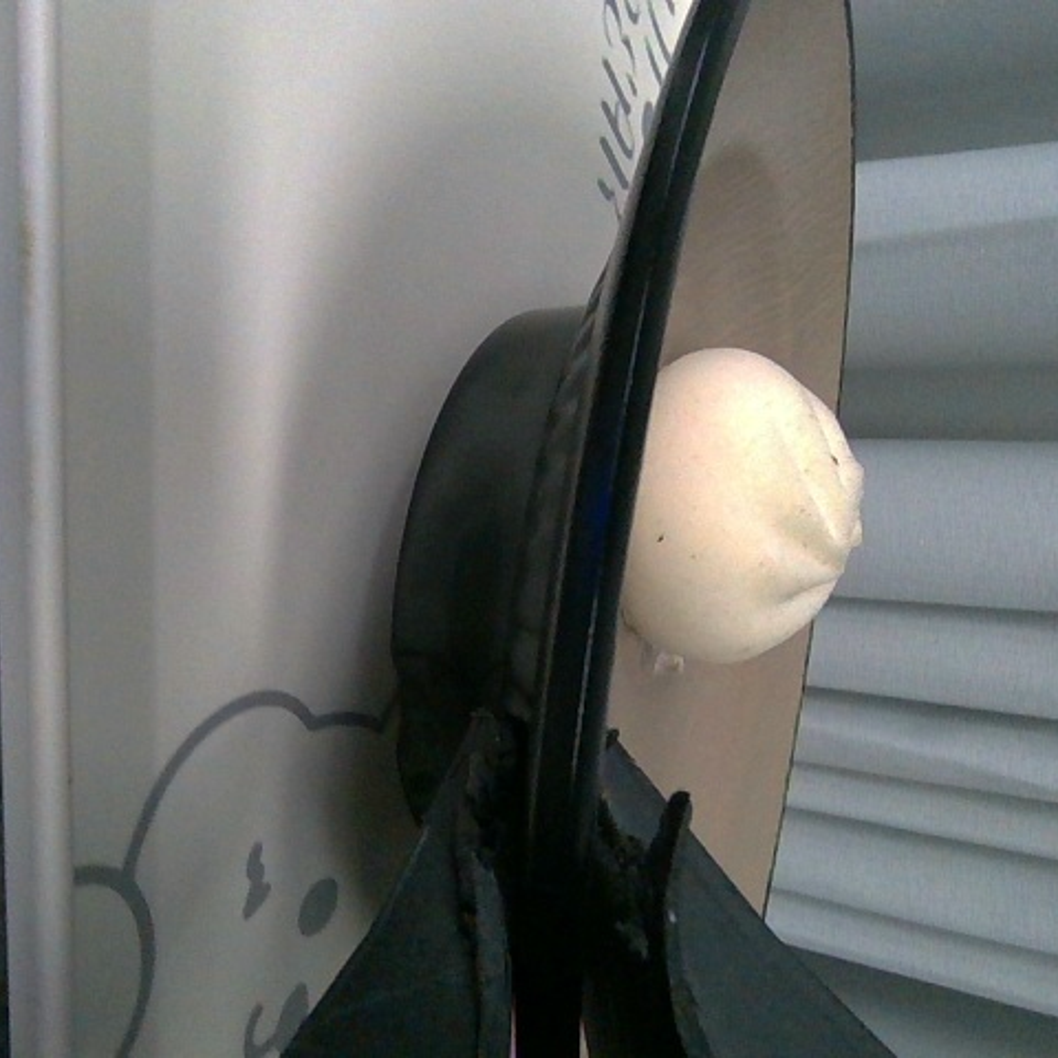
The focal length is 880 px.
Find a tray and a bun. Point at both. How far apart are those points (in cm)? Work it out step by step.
Tray: at (241, 331), depth ≈ 11.8 cm
Bun: at (739, 519), depth ≈ 13.7 cm
Gap in the image plane ≈ 7.8 cm
Depth gap = 13.7 - 11.8 = 1.9 cm
Distance = sqrt(gap in the image plane^2 + depth gap^2) = sqrt(7.8^2 + 1.9^2) = 8.0 cm
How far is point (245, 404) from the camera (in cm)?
11.9
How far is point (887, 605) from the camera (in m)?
0.330
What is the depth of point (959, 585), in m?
0.312
